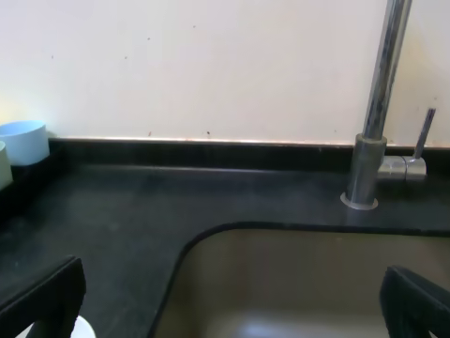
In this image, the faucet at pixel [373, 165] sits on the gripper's right.
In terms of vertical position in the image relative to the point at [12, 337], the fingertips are further up.
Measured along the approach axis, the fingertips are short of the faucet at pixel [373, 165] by 267 millimetres.
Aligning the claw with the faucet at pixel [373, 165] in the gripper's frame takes 165 millimetres to the right and 99 millimetres down.
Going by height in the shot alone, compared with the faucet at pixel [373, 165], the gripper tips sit lower.
